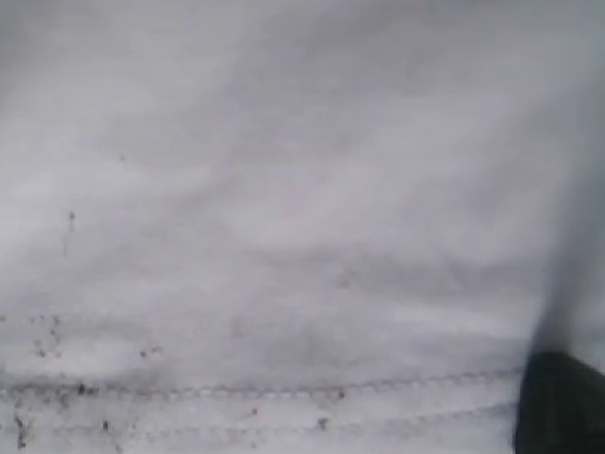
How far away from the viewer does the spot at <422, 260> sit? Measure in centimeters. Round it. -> 11 cm.
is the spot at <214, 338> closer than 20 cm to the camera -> Yep.
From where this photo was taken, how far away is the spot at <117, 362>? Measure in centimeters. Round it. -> 11 cm.
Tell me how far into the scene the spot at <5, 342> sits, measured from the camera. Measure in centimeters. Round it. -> 11 cm.
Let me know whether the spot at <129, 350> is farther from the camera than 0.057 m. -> Yep.
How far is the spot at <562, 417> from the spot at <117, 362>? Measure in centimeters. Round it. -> 7 cm.
